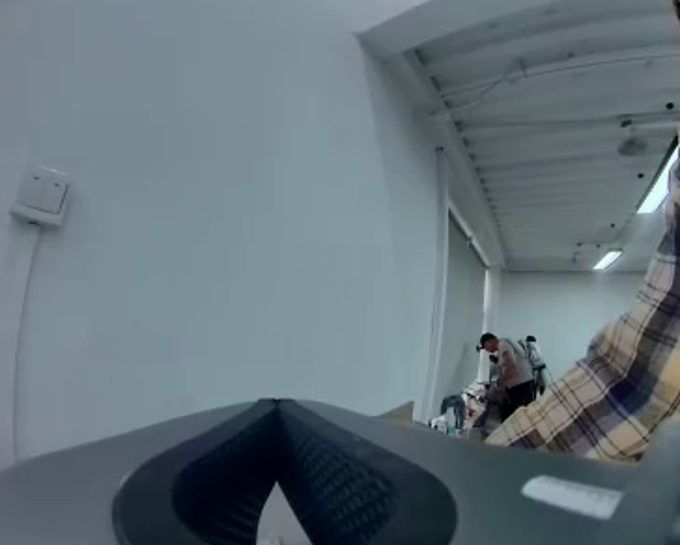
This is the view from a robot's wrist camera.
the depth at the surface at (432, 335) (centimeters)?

184.2 centimetres

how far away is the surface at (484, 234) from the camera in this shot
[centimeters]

368.7 centimetres

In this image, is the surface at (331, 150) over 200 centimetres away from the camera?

No

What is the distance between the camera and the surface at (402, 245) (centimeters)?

140.9 centimetres

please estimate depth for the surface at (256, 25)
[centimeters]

64.5 centimetres

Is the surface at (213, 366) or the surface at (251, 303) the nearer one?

The surface at (213, 366)

